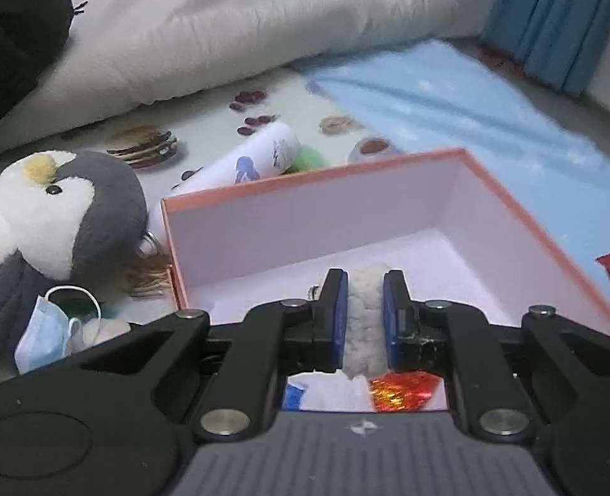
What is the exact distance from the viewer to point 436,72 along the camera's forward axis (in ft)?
2.702

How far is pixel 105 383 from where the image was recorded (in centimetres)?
7.2

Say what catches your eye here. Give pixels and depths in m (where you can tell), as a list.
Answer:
- blue face mask (45, 331): 0.341 m
- box (519, 210): 0.410 m
- small white fluffy toy (365, 319)
- shiny red wrapper (404, 392): 0.386 m
- white tube (253, 165): 0.517 m

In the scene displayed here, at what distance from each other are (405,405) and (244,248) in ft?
0.667

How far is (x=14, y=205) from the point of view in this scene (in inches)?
14.22

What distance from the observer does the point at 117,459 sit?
56mm

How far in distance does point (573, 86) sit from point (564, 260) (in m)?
2.075

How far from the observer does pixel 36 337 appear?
0.342 m

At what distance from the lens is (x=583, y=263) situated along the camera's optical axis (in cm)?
52.7

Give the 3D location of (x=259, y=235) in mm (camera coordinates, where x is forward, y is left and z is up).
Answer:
(440, 43, 11)

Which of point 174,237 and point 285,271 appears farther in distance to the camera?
point 285,271

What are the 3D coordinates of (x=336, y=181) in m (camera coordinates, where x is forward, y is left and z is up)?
(0.430, -0.029, 0.061)

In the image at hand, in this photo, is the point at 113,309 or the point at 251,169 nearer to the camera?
the point at 113,309

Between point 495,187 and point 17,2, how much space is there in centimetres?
54.8

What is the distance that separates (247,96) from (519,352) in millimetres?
660

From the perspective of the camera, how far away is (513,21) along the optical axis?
2.037 metres

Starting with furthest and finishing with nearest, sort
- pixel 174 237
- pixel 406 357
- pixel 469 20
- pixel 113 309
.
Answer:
pixel 469 20 → pixel 113 309 → pixel 174 237 → pixel 406 357

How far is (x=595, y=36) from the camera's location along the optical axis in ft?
5.722
